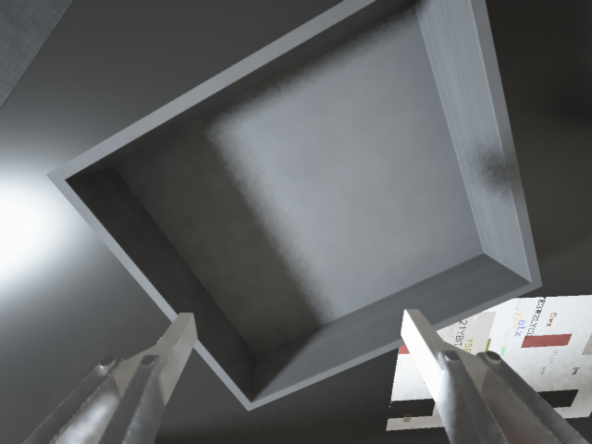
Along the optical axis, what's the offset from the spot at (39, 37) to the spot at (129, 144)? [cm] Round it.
-59 centimeters.
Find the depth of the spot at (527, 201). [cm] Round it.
27 centimeters.
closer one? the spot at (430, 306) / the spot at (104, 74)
The spot at (104, 74).
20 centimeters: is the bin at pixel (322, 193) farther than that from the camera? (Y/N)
Y.
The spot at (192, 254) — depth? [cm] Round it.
26 centimeters.
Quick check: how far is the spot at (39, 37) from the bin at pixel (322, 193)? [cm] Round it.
105 centimeters.
